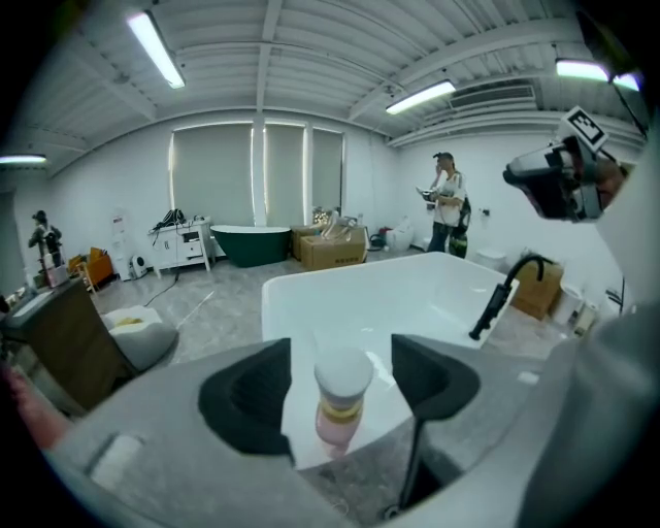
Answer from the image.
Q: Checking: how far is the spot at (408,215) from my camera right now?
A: That's 4.14 metres.
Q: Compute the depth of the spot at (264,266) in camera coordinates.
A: That's 2.45 metres.
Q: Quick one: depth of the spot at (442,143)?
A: About 2.88 metres from the camera.
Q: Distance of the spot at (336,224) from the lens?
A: It's 2.48 metres away.
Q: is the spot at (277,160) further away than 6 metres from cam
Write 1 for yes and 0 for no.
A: 0
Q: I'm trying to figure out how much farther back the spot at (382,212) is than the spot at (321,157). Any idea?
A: I'd say 1.02 metres.
